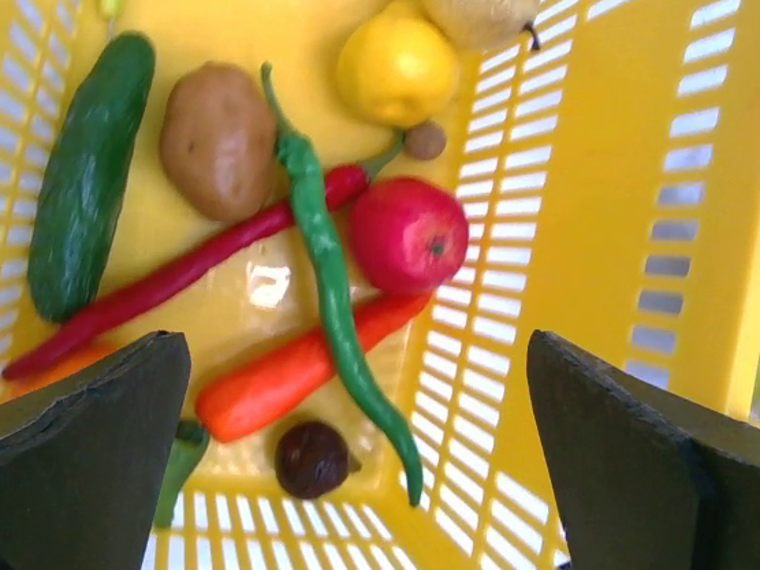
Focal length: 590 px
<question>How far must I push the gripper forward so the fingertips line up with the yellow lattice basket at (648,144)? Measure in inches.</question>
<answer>approx. 5.5 inches</answer>
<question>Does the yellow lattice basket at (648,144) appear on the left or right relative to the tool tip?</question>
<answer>right</answer>
